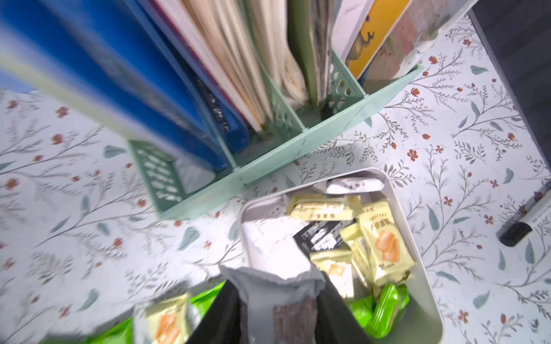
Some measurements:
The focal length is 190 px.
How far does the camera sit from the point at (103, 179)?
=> The depth is 10.5 in.
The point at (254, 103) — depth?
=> Estimated at 8.1 in.
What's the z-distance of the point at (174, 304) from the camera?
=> 8.8 in.
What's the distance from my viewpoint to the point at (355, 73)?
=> Roughly 10.8 in.
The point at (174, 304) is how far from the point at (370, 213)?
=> Just about 9.8 in.
